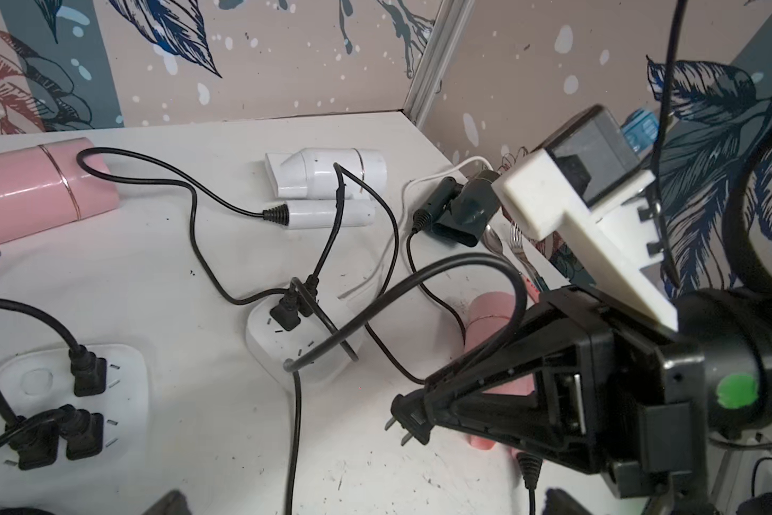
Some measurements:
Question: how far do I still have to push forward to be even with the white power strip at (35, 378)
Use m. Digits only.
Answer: 0.142

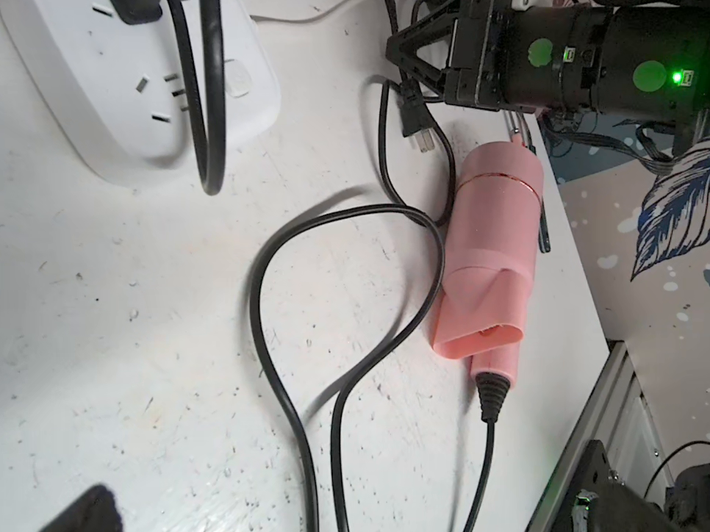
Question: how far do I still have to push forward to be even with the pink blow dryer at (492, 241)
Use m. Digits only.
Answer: 0.233

